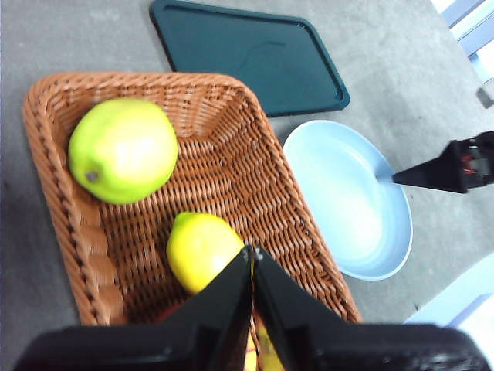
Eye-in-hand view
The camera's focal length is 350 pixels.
Comparing the plate @ x=360, y=210 with the brown wicker basket @ x=232, y=174, which one lies closer to the fingertips of the gripper? the brown wicker basket
To reach the green apple @ x=122, y=144, does the gripper need to move down or up in the image? up
which way does the brown wicker basket @ x=232, y=174 need to move to get to the green apple @ x=122, y=144? left or right? left
